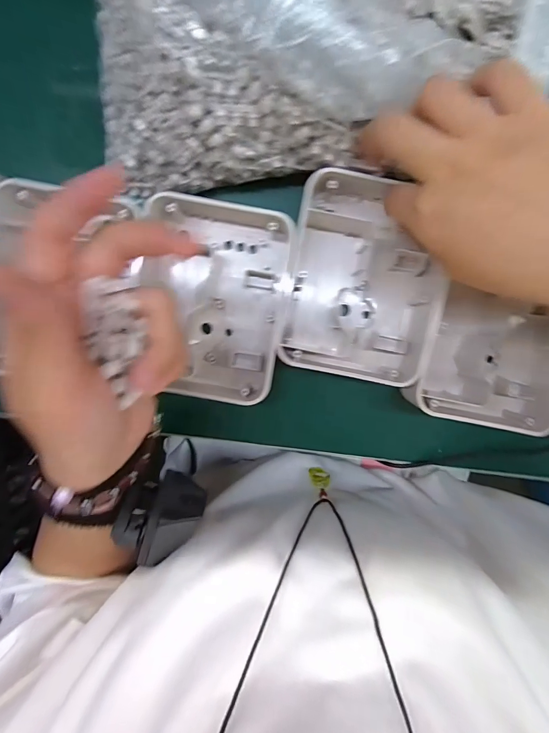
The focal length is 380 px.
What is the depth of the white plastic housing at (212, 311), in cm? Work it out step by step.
Endpoints: (212, 200), (212, 400)
Actual size ~ 14.3 cm
Apparent size = 400 - 200 = 200 px
Distance = focal length * actual size / apparent size = 380 * 14.3 / 200 = 27.2 cm
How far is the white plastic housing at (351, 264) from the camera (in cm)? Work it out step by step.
Endpoints: (382, 177), (351, 377)
Actual size ~ 14.0 cm
Apparent size = sqrt((382 - 351)**2 + (377 - 177)**2) = 202 px
Distance = focal length * actual size / apparent size = 380 * 14.0 / 202 = 26.3 cm
